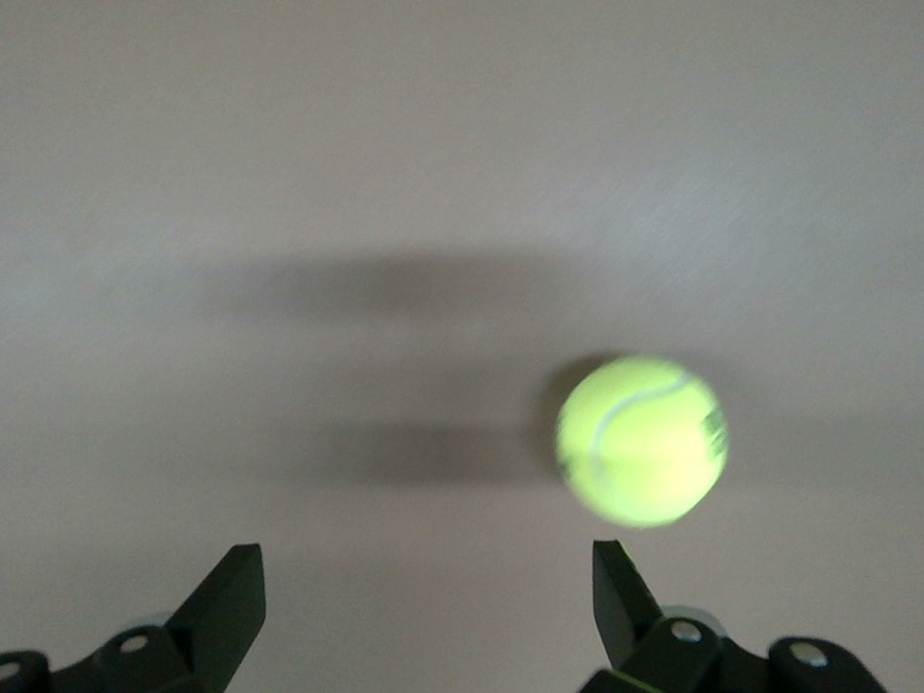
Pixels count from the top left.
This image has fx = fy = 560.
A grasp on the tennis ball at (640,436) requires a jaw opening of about 67 mm.
